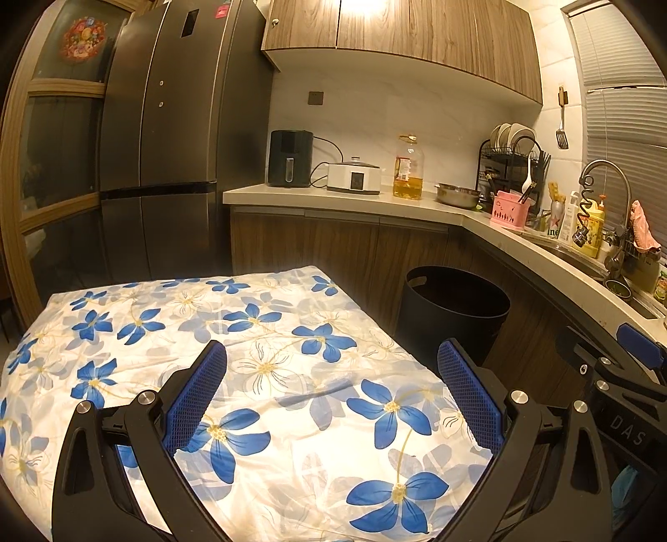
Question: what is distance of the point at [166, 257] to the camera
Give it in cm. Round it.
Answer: 94 cm

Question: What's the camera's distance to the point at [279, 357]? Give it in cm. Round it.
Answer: 34 cm

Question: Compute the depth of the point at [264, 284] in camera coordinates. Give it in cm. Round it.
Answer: 59 cm

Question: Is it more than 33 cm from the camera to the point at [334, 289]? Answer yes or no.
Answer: yes

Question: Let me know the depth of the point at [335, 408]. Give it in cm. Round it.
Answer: 28 cm

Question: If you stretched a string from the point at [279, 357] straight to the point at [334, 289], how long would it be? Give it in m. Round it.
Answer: 0.27 m

